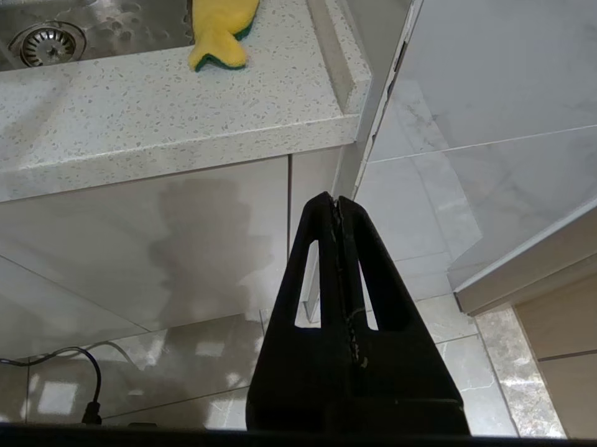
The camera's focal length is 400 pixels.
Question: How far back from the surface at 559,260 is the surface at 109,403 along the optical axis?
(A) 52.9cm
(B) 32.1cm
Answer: B

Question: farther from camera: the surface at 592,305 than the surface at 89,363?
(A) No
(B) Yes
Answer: A

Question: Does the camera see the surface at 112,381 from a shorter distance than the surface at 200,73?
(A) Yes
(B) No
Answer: B

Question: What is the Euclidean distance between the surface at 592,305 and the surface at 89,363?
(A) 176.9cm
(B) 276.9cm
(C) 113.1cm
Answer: C

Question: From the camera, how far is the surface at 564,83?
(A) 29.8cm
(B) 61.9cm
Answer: A

